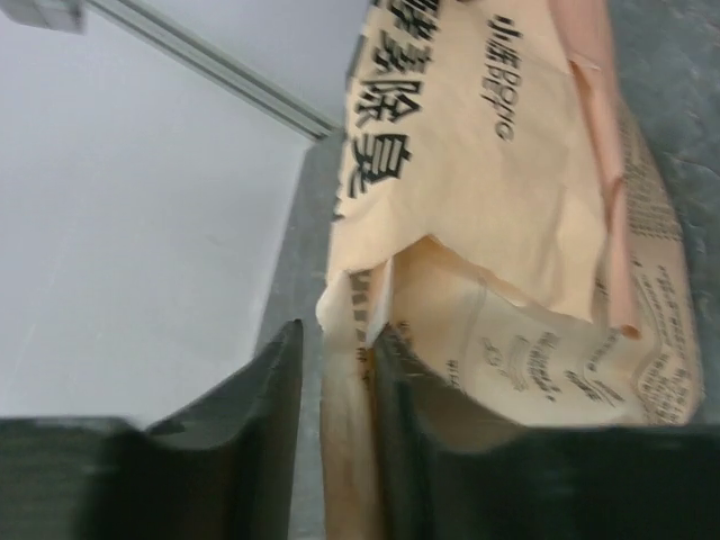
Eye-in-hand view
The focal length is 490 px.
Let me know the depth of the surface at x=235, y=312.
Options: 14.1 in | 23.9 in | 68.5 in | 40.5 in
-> 23.9 in
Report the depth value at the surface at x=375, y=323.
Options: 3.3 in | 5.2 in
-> 5.2 in
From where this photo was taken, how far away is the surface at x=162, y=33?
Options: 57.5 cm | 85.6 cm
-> 57.5 cm
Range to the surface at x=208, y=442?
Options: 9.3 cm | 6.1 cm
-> 6.1 cm
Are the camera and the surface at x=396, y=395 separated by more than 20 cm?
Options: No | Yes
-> No
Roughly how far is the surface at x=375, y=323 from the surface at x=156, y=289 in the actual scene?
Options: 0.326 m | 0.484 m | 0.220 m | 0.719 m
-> 0.484 m
